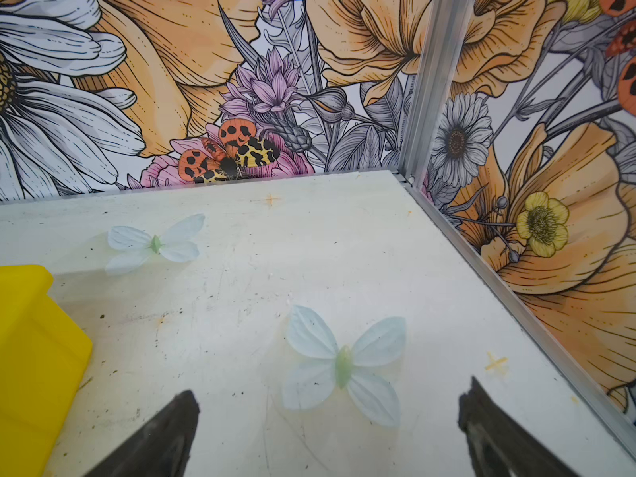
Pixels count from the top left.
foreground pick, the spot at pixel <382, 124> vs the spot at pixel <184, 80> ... the spot at pixel <184, 80>
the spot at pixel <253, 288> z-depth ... 26 centimeters
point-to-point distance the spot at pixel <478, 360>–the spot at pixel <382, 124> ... 36 centimeters
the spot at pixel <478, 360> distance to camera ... 21 centimeters
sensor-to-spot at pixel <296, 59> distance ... 37 centimeters
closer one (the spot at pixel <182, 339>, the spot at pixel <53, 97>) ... the spot at pixel <182, 339>
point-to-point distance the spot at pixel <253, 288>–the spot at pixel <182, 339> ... 7 centimeters
